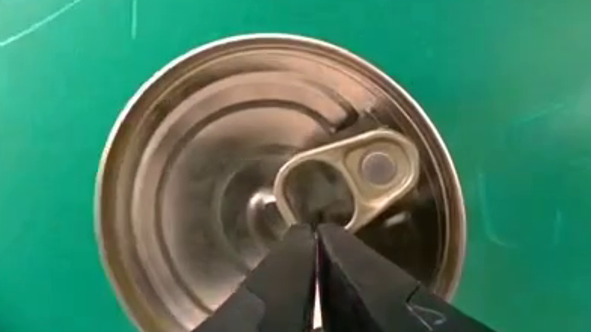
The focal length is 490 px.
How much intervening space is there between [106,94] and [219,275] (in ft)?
0.246

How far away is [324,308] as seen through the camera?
0.092 metres

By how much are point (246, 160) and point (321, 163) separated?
1.9cm

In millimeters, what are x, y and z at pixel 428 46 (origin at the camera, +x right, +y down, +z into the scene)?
(36, -33, 134)

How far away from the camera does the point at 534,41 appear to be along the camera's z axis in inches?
5.08

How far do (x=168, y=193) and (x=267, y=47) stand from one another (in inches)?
1.62

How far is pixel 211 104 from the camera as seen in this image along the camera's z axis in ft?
0.358

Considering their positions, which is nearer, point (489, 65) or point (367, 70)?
point (367, 70)

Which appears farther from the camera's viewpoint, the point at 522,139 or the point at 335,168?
the point at 522,139

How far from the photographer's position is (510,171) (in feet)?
0.442

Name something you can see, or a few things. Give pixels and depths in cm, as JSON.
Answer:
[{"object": "upright tin", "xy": [279, 209], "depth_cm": 10.7}]

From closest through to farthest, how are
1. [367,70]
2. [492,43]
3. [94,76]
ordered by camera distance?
1. [367,70]
2. [492,43]
3. [94,76]

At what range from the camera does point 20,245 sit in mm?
169

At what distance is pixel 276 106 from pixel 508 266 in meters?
0.081

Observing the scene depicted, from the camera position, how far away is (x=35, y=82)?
0.159 m

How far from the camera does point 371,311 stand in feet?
0.221

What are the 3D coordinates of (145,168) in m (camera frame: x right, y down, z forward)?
(-0.035, 0.001, 0.113)

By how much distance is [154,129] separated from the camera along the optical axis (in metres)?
0.111
